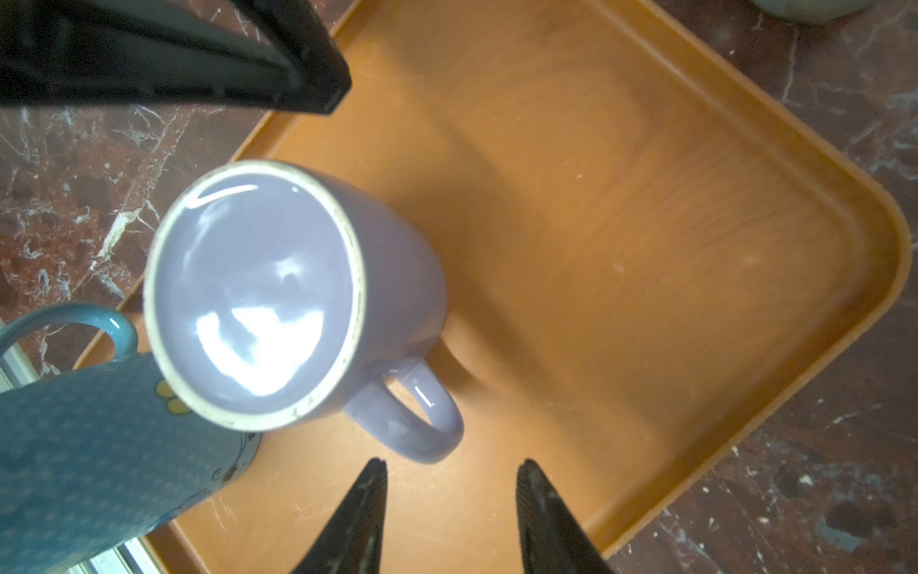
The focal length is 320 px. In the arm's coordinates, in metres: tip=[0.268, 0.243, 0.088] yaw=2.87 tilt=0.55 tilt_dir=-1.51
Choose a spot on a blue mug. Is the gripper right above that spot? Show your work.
Blue mug: at (89, 448)
Where the gripper would land: (460, 430)
Gap right in the picture ≈ -0.135 m
Gap up in the picture ≈ -0.002 m
Picture right, in the arm's axes = (cos(yaw), sin(yaw)) = (cos(2.87), sin(2.87)) = (-0.963, 0.268)
Picture up, in the arm's axes = (-sin(yaw), cos(yaw)) = (-0.268, -0.963)
Move = gap right × picture right + gap up × picture up = -0.135 × (-0.963, 0.268) + (-0.002) × (-0.268, -0.963) = (0.131, -0.034) m
New position = tip + move = (0.268, 0.243) + (0.131, -0.034) = (0.399, 0.209) m
Distance to move = √(0.131² + (-0.034)²) = 0.135 m
Lined up (within 0.02 m)? 0.135 ≥ 0.02, so no
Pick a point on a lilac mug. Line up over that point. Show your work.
Lilac mug: at (259, 292)
Where the gripper would land: (460, 430)
Gap right in the picture ≈ -0.054 m
Gap up in the picture ≈ 0.050 m
Picture right, in the arm's axes = (cos(yaw), sin(yaw)) = (cos(2.87), sin(2.87)) = (-0.963, 0.268)
Picture up, in the arm's axes = (-sin(yaw), cos(yaw)) = (-0.268, -0.963)
Move = gap right × picture right + gap up × picture up = -0.054 × (-0.963, 0.268) + 0.050 × (-0.268, -0.963) = (0.039, -0.063) m
New position = tip + move = (0.268, 0.243) + (0.039, -0.063) = (0.307, 0.180) m
Distance to move = √(0.039² + (-0.063)²) = 0.074 m
Lined up to begin with (within 0.02 m)? 0.074 ≥ 0.02, so no
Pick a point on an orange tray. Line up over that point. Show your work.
Orange tray: at (646, 223)
Where the gripper would land: (460, 430)
Gap right in the picture ≈ 0.086 m
Gap up in the picture ≈ 0.083 m
Picture right, in the arm's axes = (cos(yaw), sin(yaw)) = (cos(2.87), sin(2.87)) = (-0.963, 0.268)
Picture up, in the arm's axes = (-sin(yaw), cos(yaw)) = (-0.268, -0.963)
Move = gap right × picture right + gap up × picture up = 0.086 × (-0.963, 0.268) + 0.083 × (-0.268, -0.963) = (-0.105, -0.057) m
New position = tip + move = (0.268, 0.243) + (-0.105, -0.057) = (0.163, 0.186) m
Distance to move = √((-0.105)² + (-0.057)²) = 0.119 m
Lined up to begin with (within 0.02 m)? 0.119 ≥ 0.02, so no
